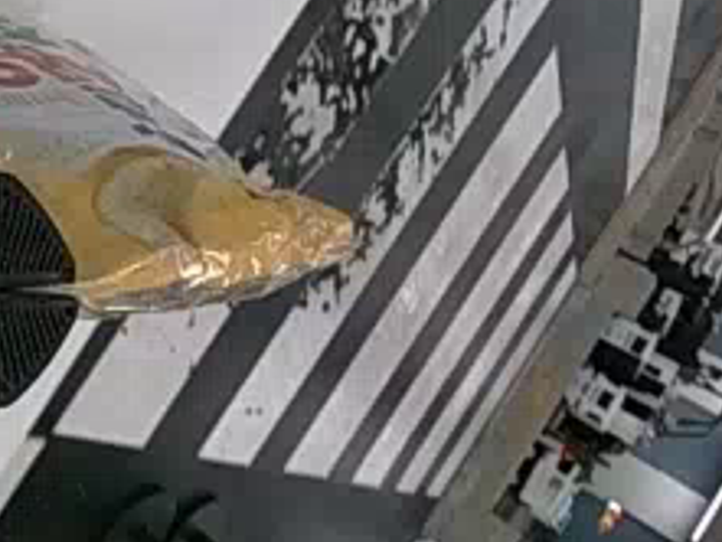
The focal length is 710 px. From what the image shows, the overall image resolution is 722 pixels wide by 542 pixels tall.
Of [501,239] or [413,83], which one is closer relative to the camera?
[413,83]

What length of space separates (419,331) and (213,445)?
147.1cm

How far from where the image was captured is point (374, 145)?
2365mm

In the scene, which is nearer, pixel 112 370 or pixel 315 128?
pixel 112 370

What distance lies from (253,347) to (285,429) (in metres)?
0.653

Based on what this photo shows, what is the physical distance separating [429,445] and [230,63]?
15.218 feet

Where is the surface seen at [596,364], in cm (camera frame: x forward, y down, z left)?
(887.7, 113.6, -282.7)

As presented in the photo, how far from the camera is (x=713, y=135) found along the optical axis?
671.3 cm

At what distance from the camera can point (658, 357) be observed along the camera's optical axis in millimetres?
9298

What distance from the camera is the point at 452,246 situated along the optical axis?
11.280 feet

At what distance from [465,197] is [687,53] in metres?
3.311

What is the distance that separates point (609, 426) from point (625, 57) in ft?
19.466

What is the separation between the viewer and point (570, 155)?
4328mm

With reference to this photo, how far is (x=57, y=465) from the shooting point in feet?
5.856

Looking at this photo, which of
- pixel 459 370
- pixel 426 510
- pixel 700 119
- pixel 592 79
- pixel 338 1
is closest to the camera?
pixel 338 1

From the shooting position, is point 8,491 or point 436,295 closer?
point 8,491

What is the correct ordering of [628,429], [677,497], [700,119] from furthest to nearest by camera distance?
1. [677,497]
2. [628,429]
3. [700,119]

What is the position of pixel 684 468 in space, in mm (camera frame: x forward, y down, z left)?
(12270, 3310, -5359)

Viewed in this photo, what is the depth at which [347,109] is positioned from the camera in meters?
2.130

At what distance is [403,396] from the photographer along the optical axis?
3902 millimetres

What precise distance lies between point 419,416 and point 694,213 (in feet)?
19.884

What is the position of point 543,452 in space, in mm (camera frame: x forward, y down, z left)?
(8643, 2168, -2157)

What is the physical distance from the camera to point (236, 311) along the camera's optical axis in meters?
2.143
